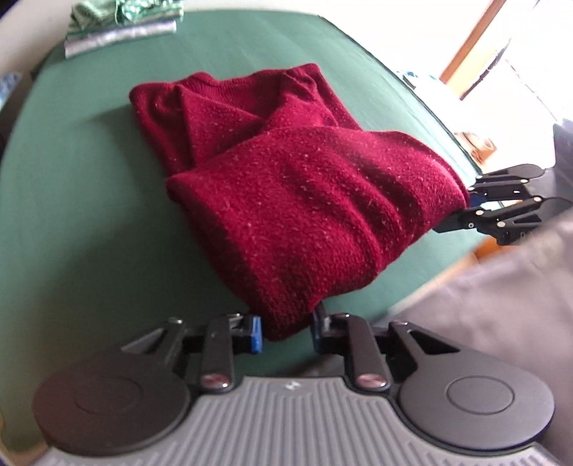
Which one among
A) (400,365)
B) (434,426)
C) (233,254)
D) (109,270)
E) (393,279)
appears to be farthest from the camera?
(393,279)

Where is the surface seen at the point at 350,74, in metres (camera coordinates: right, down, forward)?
(0.109, -0.338, 0.462)

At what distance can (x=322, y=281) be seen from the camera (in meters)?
0.120

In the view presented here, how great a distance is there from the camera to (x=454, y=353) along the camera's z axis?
6.7 centimetres

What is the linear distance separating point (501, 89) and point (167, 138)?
224.4cm

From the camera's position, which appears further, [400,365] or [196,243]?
[196,243]

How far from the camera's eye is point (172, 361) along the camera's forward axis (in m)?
0.070

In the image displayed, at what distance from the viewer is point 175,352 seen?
74mm

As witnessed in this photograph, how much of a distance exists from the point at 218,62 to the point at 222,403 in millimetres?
458

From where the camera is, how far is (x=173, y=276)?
0.642ft

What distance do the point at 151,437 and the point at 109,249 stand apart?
199 mm

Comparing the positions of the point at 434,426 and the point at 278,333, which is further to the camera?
the point at 278,333

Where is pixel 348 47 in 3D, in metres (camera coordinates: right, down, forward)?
(0.135, -0.500, 0.557)

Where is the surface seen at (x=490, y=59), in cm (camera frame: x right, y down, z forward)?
(118.7, -110.7, 102.2)

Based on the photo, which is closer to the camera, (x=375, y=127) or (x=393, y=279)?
(x=393, y=279)

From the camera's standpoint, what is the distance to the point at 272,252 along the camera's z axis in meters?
0.120

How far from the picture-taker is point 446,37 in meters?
0.872

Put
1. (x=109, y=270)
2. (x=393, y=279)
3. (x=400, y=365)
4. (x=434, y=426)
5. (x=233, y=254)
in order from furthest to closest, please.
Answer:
(x=393, y=279) → (x=109, y=270) → (x=233, y=254) → (x=400, y=365) → (x=434, y=426)

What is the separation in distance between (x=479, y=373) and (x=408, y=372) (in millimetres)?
23

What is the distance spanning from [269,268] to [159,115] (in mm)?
237

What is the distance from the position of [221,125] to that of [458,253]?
0.331 metres

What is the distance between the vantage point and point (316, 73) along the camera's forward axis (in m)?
0.329

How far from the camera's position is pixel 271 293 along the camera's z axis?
114mm
